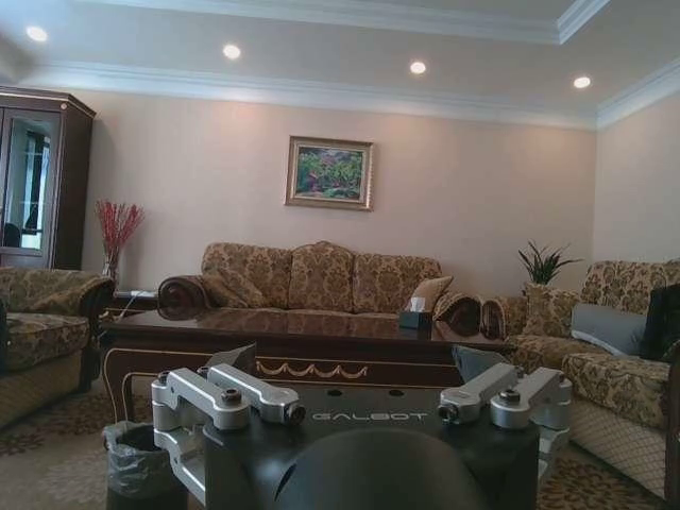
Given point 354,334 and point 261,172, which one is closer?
point 354,334

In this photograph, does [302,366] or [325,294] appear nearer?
[302,366]

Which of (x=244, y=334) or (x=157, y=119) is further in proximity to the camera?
(x=157, y=119)

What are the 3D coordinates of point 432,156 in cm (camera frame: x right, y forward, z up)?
(91.8, 390.5, 94.8)

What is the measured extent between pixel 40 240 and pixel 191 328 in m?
2.502

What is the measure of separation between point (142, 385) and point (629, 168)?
13.590 feet

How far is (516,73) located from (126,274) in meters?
3.790

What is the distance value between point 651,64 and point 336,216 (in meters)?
2.758

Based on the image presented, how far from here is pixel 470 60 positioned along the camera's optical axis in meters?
3.290

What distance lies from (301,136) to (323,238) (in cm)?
96.5

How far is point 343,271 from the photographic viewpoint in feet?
11.598

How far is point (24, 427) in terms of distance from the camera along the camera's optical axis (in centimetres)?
179.4

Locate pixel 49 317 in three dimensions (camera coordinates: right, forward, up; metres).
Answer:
(-1.390, 2.008, -0.290)

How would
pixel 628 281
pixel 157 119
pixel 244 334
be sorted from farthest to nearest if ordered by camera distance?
1. pixel 157 119
2. pixel 628 281
3. pixel 244 334

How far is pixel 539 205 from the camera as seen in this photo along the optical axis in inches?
154.65

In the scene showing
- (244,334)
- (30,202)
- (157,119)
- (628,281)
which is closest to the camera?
(244,334)

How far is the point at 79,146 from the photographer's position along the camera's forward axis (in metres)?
3.535

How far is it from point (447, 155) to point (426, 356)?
8.782ft

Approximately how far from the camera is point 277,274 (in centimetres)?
348.5

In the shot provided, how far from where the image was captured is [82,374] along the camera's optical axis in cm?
225.3

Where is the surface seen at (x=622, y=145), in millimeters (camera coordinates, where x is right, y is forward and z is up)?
(2570, 3694, 1010)

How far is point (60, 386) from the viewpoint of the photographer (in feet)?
6.759

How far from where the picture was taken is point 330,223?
12.578 ft
